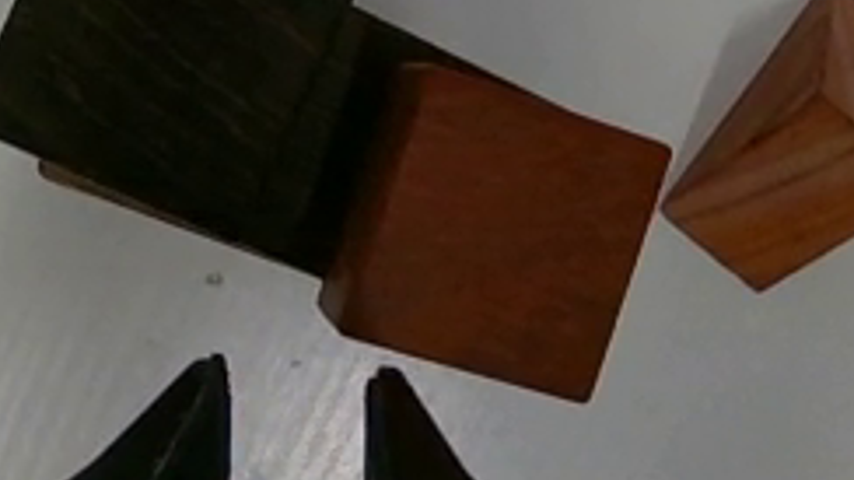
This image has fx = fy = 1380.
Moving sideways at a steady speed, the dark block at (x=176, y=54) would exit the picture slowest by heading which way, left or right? right
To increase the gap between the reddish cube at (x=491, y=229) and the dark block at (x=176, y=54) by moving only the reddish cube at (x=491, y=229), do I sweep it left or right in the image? right
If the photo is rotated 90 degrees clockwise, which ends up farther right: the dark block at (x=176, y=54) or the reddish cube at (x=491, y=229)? the dark block
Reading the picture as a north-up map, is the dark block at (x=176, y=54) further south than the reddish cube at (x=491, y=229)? no
